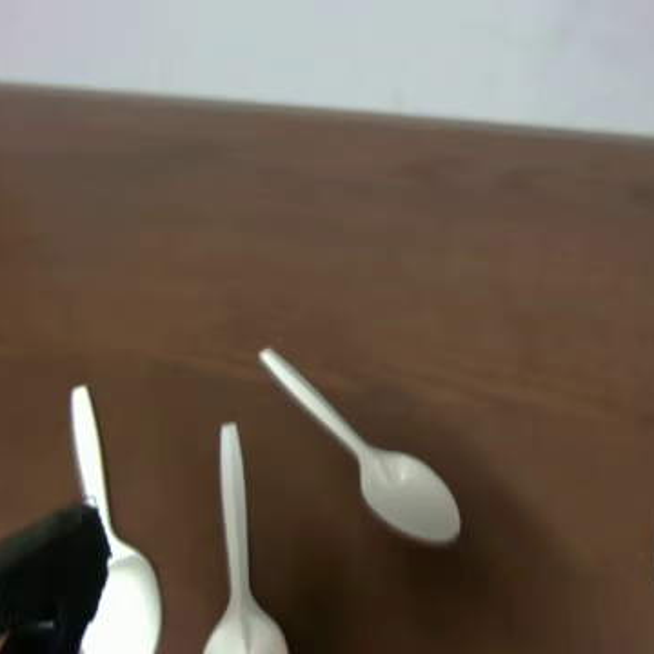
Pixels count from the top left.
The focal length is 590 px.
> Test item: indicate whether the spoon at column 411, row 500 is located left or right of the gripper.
It's right for the spoon at column 411, row 500.
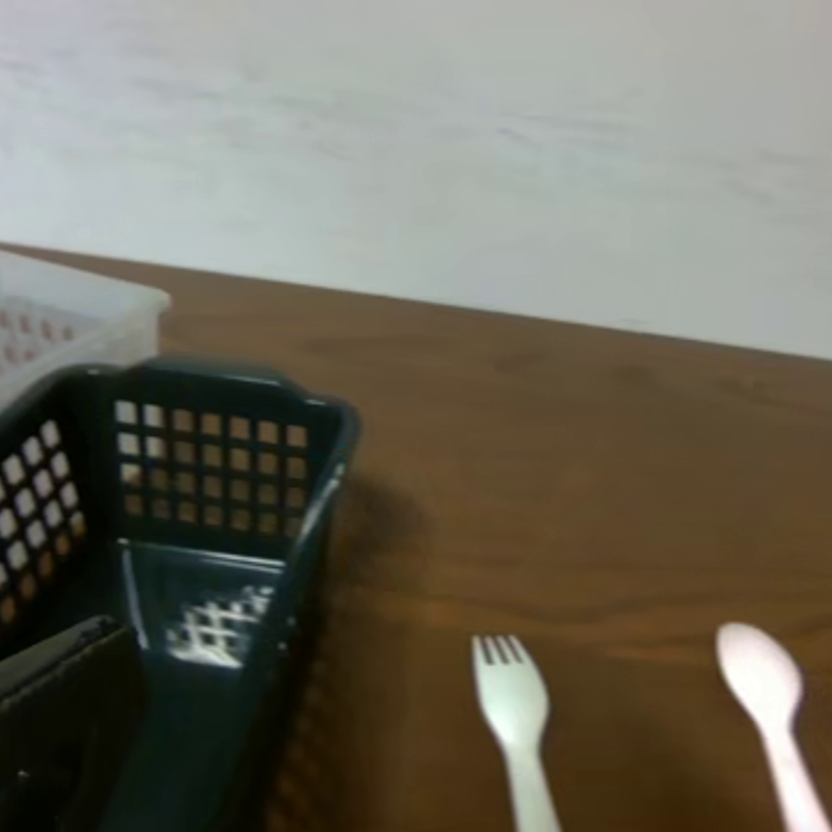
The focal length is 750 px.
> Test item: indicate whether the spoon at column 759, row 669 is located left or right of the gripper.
It's right for the spoon at column 759, row 669.
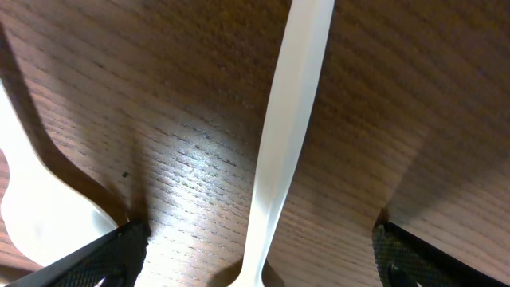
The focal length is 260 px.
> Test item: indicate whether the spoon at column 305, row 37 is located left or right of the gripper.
It's right for the spoon at column 305, row 37.
